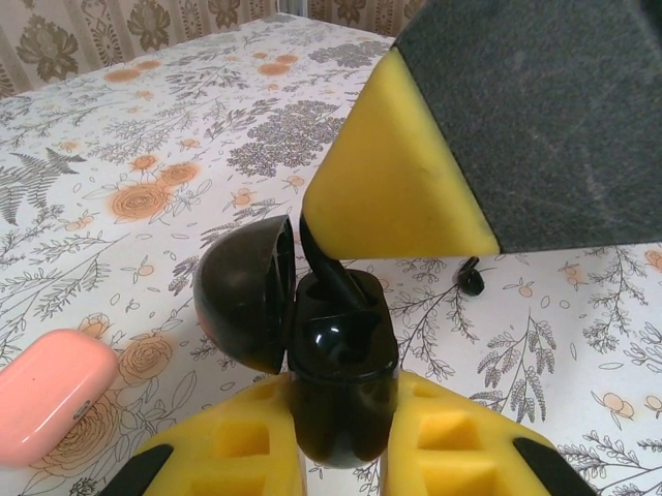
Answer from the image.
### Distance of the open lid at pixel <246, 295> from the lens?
6.6cm

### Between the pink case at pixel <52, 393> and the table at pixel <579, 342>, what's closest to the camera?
the pink case

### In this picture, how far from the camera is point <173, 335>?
22.0cm

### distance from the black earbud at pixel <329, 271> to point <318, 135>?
32.0cm

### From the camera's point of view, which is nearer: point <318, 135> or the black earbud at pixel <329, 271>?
the black earbud at pixel <329, 271>

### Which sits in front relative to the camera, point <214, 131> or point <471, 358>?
point <471, 358>

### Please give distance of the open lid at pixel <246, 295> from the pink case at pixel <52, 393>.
16.3cm

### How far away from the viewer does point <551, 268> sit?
26.3cm

